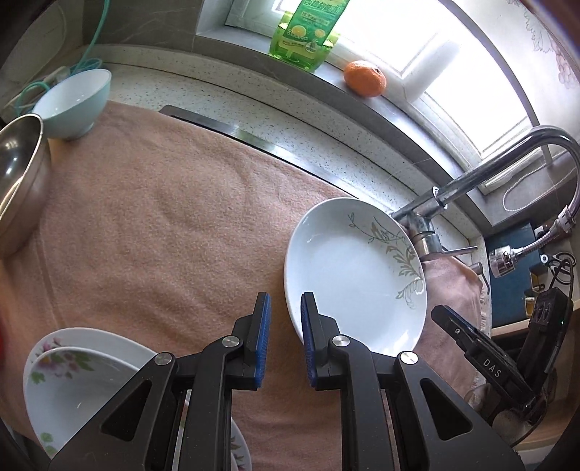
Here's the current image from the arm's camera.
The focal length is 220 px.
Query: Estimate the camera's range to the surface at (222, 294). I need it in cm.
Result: 16.6
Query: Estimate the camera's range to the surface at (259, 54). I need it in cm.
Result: 26.0
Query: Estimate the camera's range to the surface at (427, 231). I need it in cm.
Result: 25.5
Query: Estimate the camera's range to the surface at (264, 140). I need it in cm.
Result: 29.3
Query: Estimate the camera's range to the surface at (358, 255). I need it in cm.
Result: 23.5
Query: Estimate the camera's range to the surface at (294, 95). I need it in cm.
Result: 30.7
